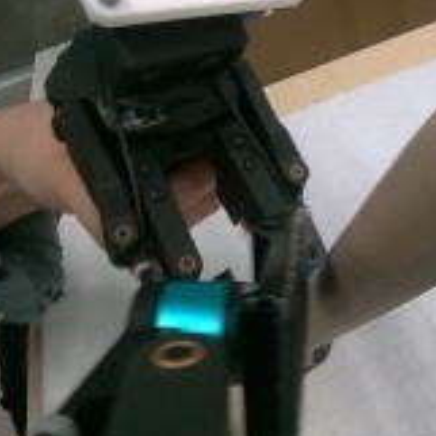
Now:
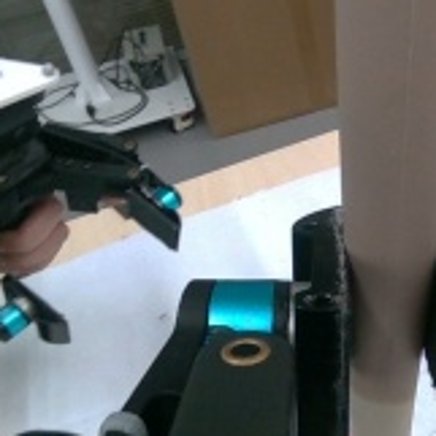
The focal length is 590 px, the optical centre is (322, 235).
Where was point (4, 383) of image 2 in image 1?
[60, 325]
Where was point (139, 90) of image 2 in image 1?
hidden
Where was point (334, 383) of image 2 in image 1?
on the gripper
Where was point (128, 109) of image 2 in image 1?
hidden
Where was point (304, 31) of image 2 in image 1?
out of view
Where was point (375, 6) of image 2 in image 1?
out of view
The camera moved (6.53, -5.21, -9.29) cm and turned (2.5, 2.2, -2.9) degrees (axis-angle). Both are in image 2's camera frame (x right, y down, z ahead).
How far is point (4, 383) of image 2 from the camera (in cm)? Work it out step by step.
Match in image 1: (60, 325)
Lens distortion: small
With the camera's turn undone = (60, 325) rotated by (-2.5, -2.2, 2.9) degrees = (25, 339)
Shift in y = 339 - 383 = -44 px
Pixels from centre = 339 - 235 = 104 px
Depth = (focal length * move down - pixels from centre * move ahead) / shift = (590 * (-5.21) - 104 * (-9.29)) / (-44) = (-3073.9 - (-966.16)) / (-44) = -2107.74 / (-44) = 47.9 cm
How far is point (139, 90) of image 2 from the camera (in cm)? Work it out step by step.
Match in image 1: hidden, so can't triangulate
Depth by eye ~ 221.3 cm
